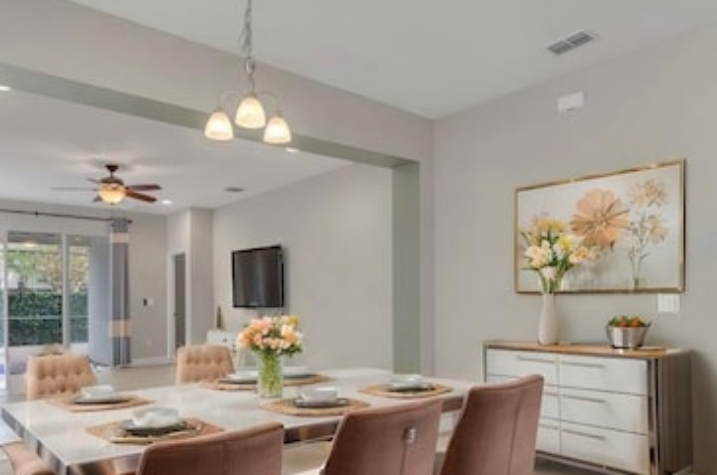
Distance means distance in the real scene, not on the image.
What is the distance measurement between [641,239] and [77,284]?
27.1 feet

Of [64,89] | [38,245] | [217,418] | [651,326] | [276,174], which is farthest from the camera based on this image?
[38,245]

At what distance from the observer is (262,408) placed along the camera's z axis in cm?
214

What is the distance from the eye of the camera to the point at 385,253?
19.7 feet

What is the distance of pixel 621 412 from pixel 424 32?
254 centimetres

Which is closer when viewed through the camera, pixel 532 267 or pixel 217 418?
pixel 217 418

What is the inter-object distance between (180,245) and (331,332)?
4.02m

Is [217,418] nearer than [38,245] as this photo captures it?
Yes

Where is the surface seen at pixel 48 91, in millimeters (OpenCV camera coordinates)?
(-1752, -810, 3205)

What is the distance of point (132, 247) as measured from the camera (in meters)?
9.52

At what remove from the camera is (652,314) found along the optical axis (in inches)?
148

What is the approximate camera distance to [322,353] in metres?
6.67

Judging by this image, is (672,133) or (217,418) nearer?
(217,418)

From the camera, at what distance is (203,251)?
29.6 feet

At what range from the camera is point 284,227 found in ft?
24.5

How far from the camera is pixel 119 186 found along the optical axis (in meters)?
6.19

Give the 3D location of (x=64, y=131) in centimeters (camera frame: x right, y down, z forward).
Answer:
(-266, -94, 509)

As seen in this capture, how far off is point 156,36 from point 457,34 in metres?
1.80

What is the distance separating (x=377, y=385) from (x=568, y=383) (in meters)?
1.55

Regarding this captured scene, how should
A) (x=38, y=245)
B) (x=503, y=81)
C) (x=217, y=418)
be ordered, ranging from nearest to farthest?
(x=217, y=418)
(x=503, y=81)
(x=38, y=245)

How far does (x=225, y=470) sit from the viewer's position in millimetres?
1285

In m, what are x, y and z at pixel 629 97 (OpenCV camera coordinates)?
(1.74, -0.88, 4.00)

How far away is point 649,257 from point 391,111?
2238mm
